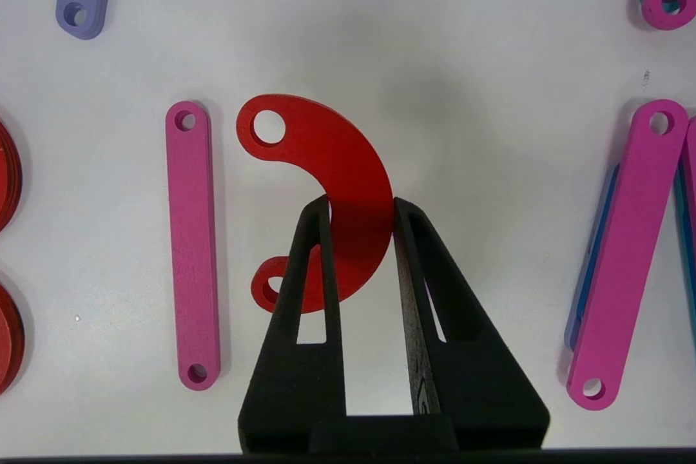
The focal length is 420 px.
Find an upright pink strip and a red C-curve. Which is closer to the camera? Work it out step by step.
Upright pink strip: at (191, 245), depth ~ 18.4 cm
Red C-curve: at (324, 141), depth ~ 12.1 cm
Compare the depths: 12.1 < 18.4
Closer: red C-curve
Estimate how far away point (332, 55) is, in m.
0.183
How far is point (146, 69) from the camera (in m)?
0.188
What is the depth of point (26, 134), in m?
0.192
